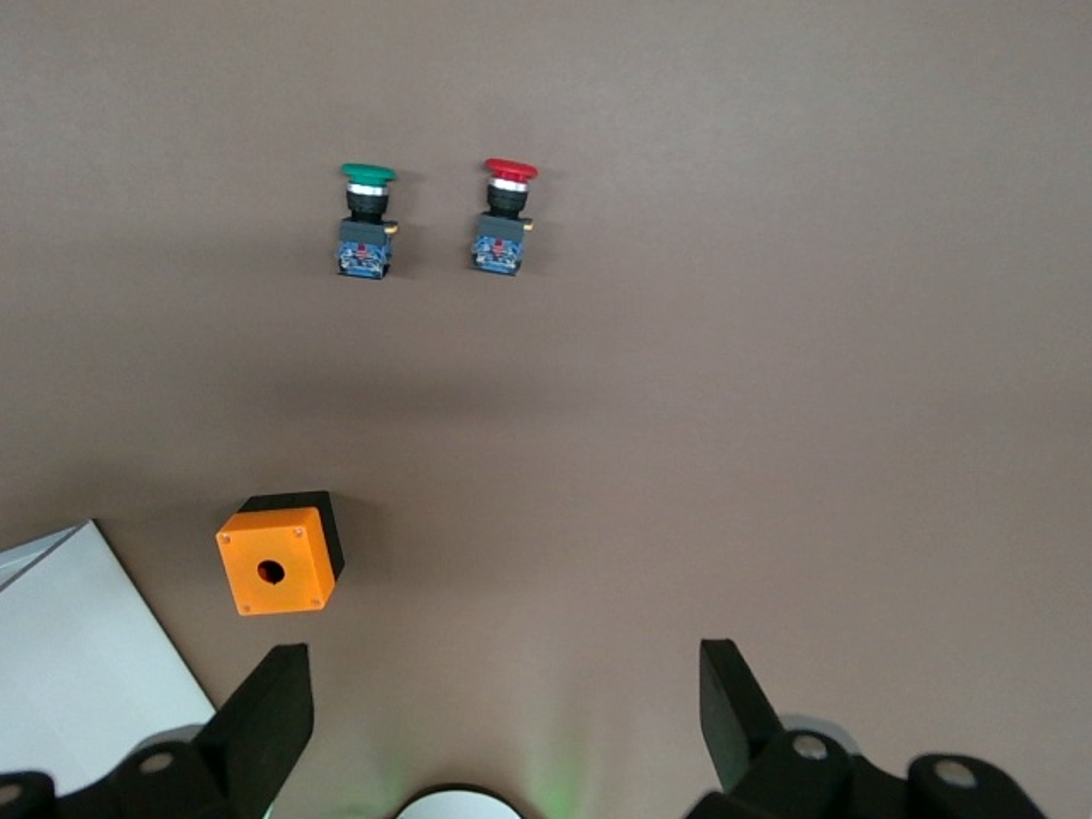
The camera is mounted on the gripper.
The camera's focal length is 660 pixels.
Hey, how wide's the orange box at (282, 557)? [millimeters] 92 millimeters
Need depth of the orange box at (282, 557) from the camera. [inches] 20.6 inches
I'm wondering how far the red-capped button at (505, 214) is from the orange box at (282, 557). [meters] 0.319 meters
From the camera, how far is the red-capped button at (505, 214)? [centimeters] 48.1 centimeters
